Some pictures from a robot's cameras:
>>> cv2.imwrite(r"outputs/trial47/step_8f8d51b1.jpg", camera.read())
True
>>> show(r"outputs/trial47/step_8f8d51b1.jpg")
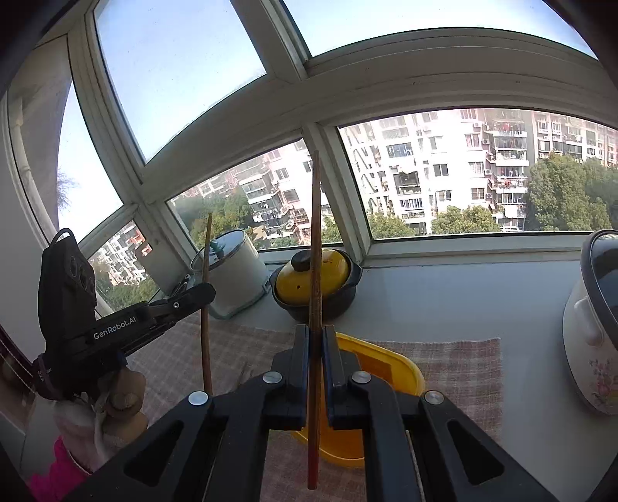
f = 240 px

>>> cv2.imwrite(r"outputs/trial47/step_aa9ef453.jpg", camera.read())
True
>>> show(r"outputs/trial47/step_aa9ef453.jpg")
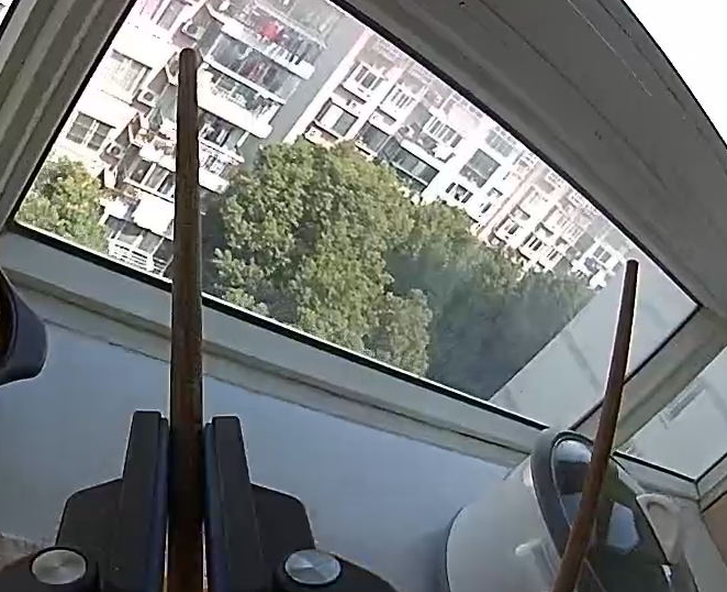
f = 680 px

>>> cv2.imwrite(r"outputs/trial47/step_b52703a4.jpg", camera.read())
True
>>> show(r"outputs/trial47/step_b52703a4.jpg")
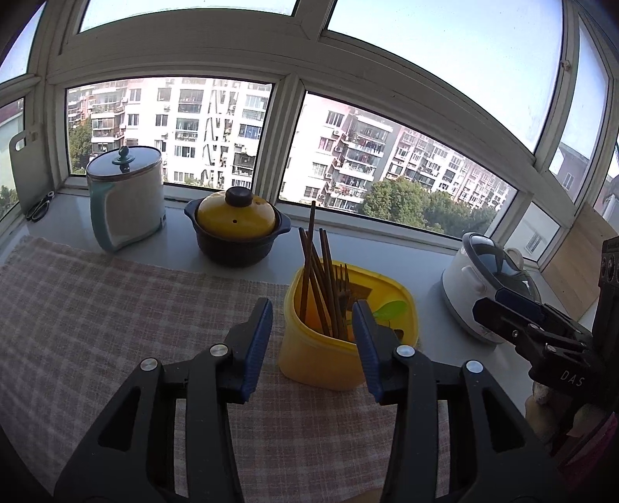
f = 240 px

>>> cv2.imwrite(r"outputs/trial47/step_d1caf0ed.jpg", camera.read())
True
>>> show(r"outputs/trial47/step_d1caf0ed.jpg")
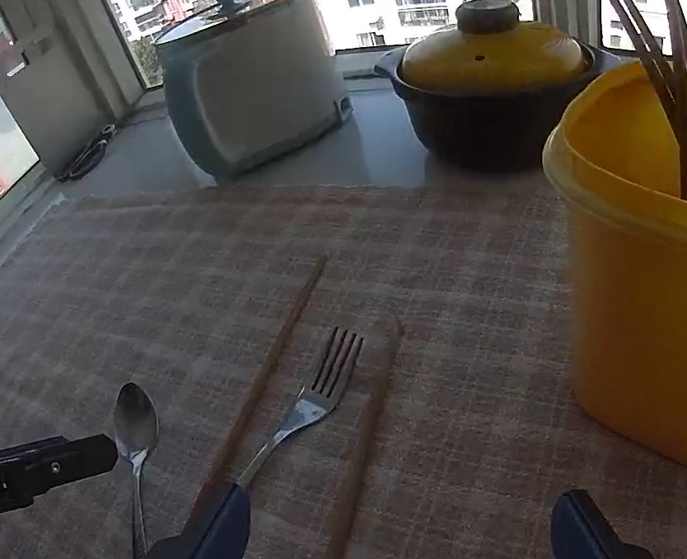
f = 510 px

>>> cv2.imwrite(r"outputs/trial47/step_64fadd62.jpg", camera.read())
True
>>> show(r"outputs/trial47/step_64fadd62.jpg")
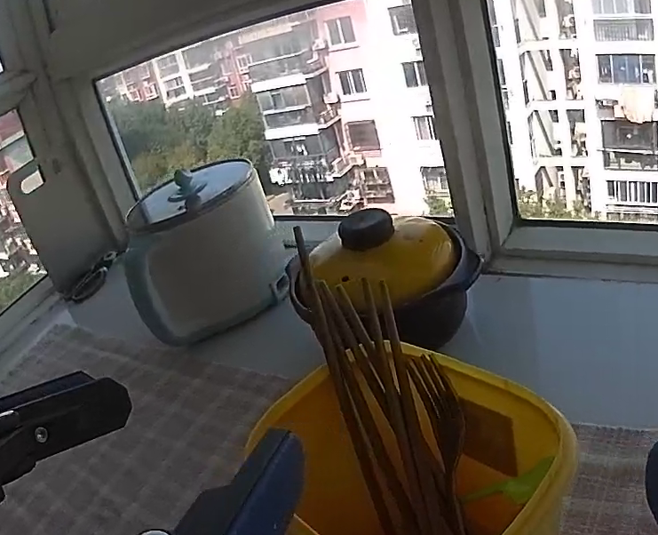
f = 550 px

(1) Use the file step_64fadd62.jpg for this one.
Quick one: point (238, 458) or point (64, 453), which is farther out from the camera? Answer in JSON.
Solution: {"result": "point (64, 453)"}
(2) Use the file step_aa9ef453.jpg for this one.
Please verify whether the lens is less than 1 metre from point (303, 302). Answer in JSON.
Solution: {"result": true}
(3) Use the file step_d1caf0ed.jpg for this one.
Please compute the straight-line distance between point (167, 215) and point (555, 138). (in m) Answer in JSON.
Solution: {"result_m": 0.41}
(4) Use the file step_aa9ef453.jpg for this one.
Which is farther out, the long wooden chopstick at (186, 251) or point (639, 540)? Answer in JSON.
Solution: {"result": "point (639, 540)"}
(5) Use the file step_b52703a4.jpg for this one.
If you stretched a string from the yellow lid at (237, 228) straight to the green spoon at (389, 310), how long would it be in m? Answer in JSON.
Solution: {"result_m": 0.26}
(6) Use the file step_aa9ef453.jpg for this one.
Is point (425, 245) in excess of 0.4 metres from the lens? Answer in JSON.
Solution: {"result": true}
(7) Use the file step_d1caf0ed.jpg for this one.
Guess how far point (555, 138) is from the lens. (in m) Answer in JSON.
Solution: {"result_m": 0.15}
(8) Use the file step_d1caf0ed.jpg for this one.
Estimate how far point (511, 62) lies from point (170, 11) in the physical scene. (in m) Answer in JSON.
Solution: {"result_m": 0.57}
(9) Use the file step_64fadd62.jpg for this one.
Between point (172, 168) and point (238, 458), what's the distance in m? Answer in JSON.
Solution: {"result_m": 0.58}
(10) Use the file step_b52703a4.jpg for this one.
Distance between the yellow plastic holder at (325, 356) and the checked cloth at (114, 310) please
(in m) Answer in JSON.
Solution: {"result_m": 0.32}
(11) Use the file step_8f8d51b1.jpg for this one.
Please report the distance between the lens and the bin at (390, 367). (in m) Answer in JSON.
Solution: {"result_m": 0.22}
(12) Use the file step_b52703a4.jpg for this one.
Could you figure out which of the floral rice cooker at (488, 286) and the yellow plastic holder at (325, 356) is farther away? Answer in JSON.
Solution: {"result": "floral rice cooker"}
